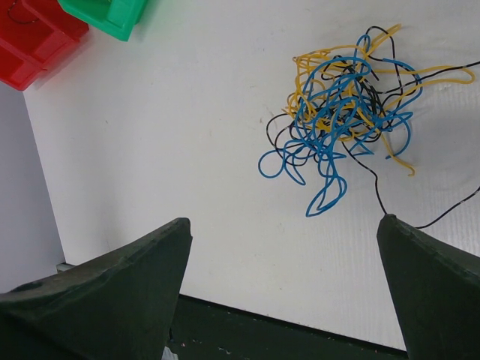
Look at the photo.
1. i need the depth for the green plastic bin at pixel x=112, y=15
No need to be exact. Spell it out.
Thirty-seven centimetres.
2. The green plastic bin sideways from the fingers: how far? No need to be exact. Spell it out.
Left twenty centimetres.
